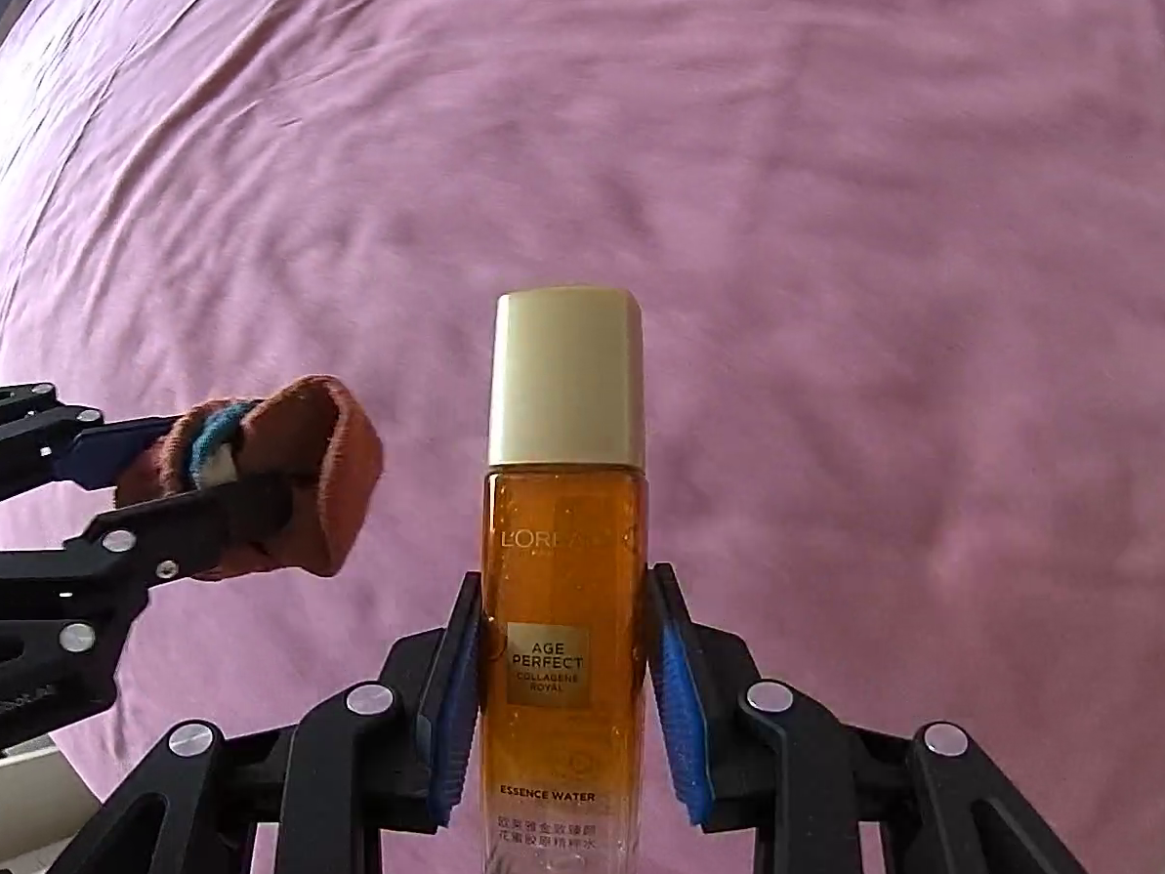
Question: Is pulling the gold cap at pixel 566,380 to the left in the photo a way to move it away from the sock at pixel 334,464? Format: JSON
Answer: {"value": "no"}

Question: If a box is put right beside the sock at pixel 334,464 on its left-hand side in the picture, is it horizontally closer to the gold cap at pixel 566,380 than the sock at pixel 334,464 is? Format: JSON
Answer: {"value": "no"}

